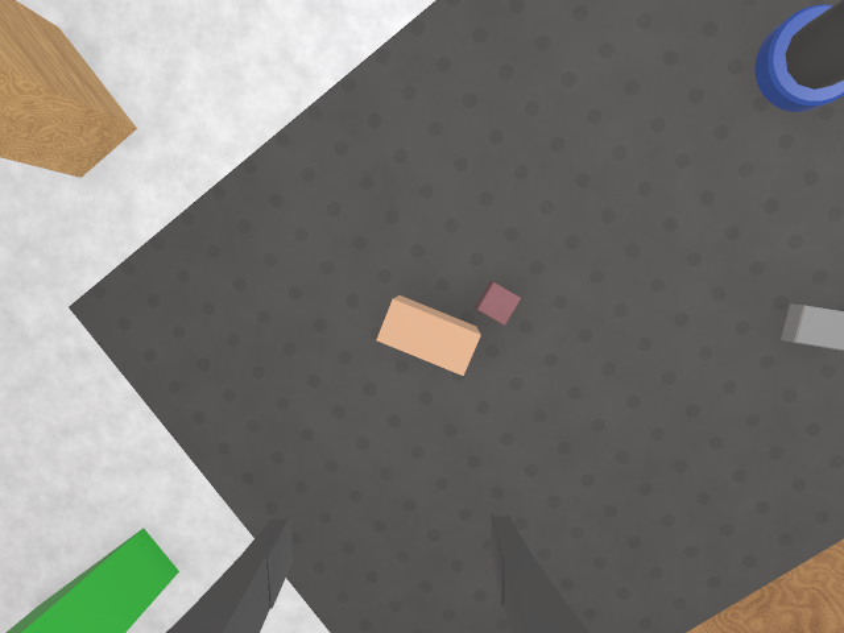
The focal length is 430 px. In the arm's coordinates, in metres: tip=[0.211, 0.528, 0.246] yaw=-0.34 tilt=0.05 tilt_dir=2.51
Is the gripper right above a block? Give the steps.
Block: pixel (429, 334)
Where the gripper would land: (428, 349)
Offset right in the picture ≈ 0.000 m
Offset up in the picture ≈ 0.015 m
Picture right, in the arm's axes = (cos(yaw), sin(yaw)) = (cos(-0.34), sin(-0.34)) = (0.943, -0.333)
Picture up, in the arm's axes = (-sin(yaw), cos(yaw)) = (0.333, 0.943)
Move = offset right × picture right + offset up × picture up = 0.000 × (0.943, -0.333) + 0.015 × (0.333, 0.943) = (0.005, 0.014) m
New position = tip + move = (0.211, 0.528) + (0.005, 0.014) = (0.216, 0.542) m
Length of the move = √(0.005² + 0.014²) = 0.015 m
Lined up (within 0.02 m)? 0.015 < 0.02, so yes
